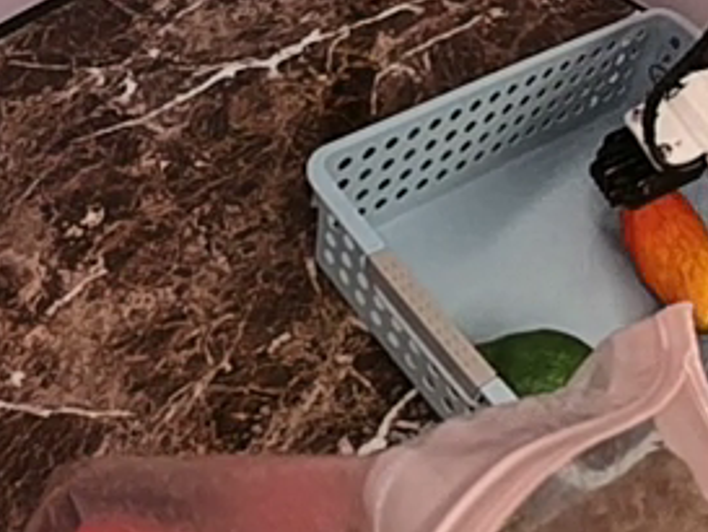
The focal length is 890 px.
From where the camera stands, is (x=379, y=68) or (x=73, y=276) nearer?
(x=73, y=276)

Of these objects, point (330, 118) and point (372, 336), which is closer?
point (372, 336)

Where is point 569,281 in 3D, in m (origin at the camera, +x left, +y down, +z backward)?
(-0.124, 0.010, -0.507)

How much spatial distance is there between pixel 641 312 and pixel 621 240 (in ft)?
0.174

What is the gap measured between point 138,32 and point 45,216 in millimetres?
168

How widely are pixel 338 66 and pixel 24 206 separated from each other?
233 millimetres

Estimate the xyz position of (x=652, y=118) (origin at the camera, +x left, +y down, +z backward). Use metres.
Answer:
(-0.142, -0.069, -0.404)

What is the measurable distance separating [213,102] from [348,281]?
169 millimetres

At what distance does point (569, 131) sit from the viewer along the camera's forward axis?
58.0 centimetres

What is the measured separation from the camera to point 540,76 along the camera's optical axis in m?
0.509

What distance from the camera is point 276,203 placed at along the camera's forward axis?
0.518 meters

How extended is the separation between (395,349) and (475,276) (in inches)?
2.96

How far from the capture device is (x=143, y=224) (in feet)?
1.627

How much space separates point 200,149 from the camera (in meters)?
0.536

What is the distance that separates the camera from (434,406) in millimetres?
443

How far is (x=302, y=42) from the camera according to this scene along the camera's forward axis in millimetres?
605

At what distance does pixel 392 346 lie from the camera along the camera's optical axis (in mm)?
454

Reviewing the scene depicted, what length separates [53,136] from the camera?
0.525m

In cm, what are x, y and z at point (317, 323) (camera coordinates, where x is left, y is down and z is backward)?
(1.9, 3.0, -47.3)

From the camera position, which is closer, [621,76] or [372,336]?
[372,336]
